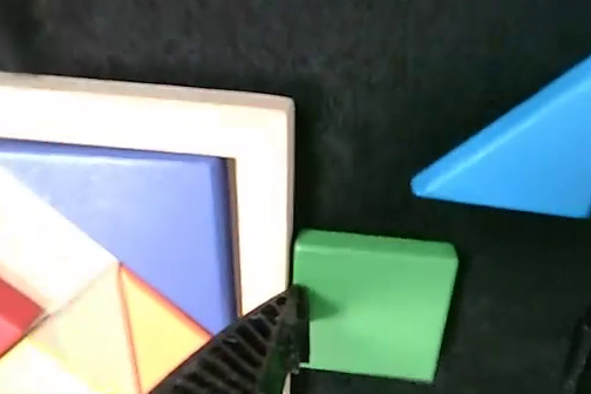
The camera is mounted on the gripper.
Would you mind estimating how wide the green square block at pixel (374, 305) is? About 0.032m, judging by the image.
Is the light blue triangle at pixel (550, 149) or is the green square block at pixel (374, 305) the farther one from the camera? The green square block is further away.
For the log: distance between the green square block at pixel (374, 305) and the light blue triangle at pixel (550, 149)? I'd say 0.051m.
